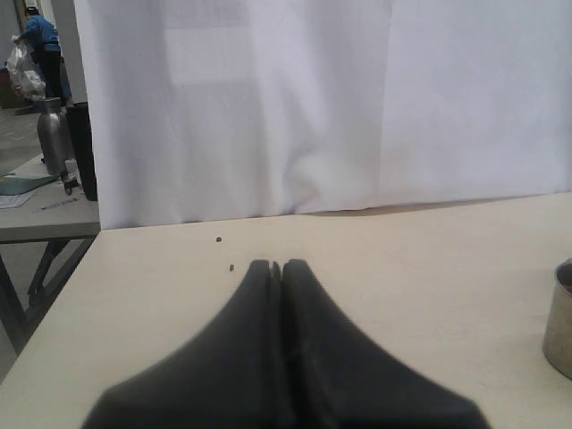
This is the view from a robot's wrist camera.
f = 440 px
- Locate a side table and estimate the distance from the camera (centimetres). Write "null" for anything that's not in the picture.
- 36,206, 71.3 centimetres
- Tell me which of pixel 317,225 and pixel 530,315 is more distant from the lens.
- Pixel 317,225
